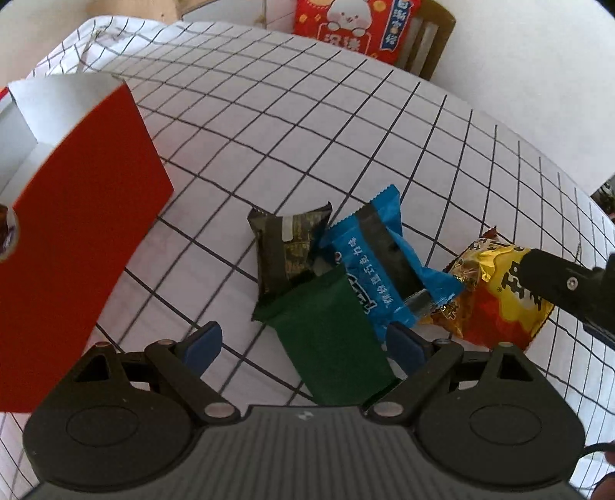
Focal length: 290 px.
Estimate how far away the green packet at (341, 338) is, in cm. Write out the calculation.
Actual size ≈ 4.6 cm
Edge pixels: (293, 362), (370, 325)
Apparent size = √((370 − 293)² + (362 − 325)²) = 85 px
Depth = focal length × actual size / apparent size = 290 × 4.6 / 85 = 15.7 cm
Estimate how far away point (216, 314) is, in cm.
17.5
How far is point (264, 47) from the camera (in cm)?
31.3
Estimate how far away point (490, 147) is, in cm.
26.1
